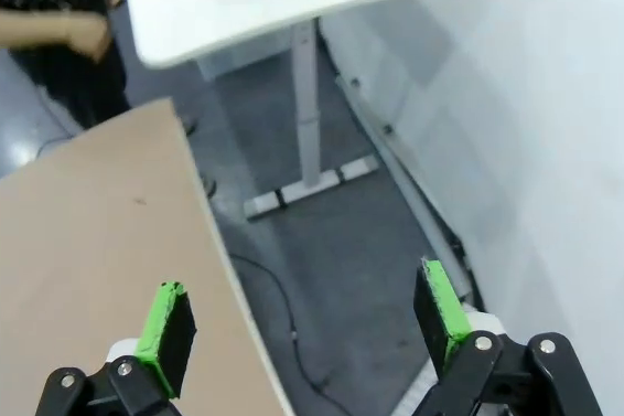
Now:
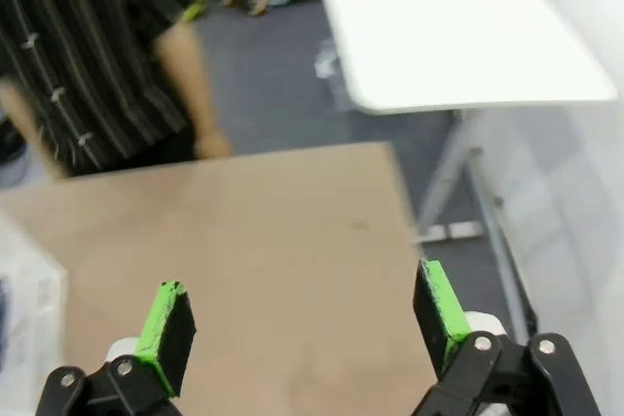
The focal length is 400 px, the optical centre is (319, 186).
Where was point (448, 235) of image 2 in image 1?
[341, 178]
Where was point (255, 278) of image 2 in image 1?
[51, 289]
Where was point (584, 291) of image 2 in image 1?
[500, 201]
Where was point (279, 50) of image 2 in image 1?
hidden
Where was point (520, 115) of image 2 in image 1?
[384, 31]
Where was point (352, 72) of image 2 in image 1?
[134, 31]
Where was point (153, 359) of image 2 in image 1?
on the gripper
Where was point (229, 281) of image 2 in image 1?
[31, 299]
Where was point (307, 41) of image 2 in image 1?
hidden
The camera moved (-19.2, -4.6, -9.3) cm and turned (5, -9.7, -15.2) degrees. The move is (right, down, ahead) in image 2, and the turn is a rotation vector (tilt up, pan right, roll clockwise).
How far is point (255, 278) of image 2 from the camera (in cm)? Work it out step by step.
Match in image 1: (51, 289)
Lens distortion: too large to triangulate
Estimated depth ≈ 53.3 cm
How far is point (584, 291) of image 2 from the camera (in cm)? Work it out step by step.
Match in image 1: (500, 201)
Lens distortion: too large to triangulate
Estimated depth ≈ 99.9 cm
